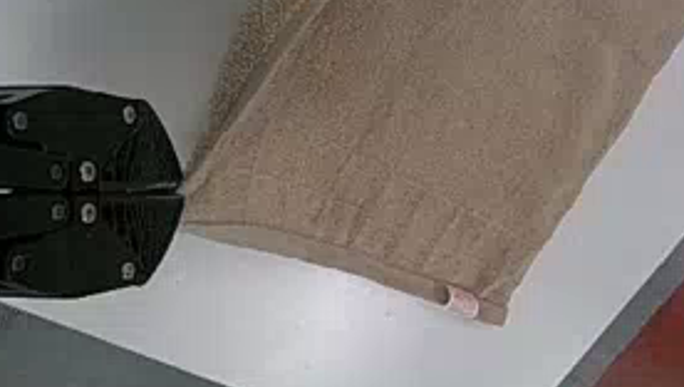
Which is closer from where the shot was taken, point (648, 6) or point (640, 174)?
point (648, 6)

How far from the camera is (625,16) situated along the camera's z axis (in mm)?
345

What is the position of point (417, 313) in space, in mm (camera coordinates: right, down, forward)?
(55, 86, 386)

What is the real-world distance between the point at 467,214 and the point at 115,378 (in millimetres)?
1172

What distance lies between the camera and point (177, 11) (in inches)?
10.62

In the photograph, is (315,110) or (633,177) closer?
(315,110)

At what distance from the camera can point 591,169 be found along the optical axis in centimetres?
38.0

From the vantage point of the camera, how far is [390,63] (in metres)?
0.30

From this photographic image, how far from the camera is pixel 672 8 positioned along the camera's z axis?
1.169 ft

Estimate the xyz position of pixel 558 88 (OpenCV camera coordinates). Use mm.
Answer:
(142, -69, 346)

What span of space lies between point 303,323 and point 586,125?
0.23 metres

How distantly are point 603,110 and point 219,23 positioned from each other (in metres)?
0.26

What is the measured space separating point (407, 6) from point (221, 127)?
120 mm

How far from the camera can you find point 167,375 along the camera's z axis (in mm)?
1313

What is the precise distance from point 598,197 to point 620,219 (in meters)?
0.04

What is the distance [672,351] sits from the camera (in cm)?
208.1

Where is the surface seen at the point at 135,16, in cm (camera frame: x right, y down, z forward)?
(-10.1, -8.7, 26.5)

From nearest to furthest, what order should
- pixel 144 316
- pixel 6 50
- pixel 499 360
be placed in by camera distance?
pixel 6 50, pixel 144 316, pixel 499 360

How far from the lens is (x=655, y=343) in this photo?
201.2cm

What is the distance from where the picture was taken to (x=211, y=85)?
28.8 cm

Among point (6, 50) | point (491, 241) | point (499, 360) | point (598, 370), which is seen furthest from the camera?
point (598, 370)

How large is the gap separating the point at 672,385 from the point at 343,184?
8.097 feet

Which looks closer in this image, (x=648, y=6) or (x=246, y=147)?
(x=246, y=147)
